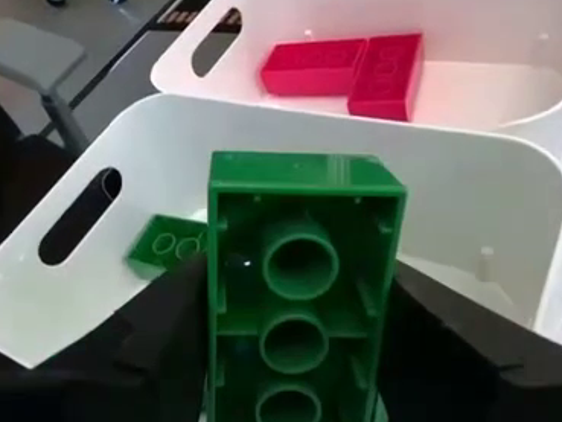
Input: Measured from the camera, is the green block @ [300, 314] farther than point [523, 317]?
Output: No
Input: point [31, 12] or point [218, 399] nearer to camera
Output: point [218, 399]
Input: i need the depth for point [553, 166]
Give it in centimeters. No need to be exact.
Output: 16
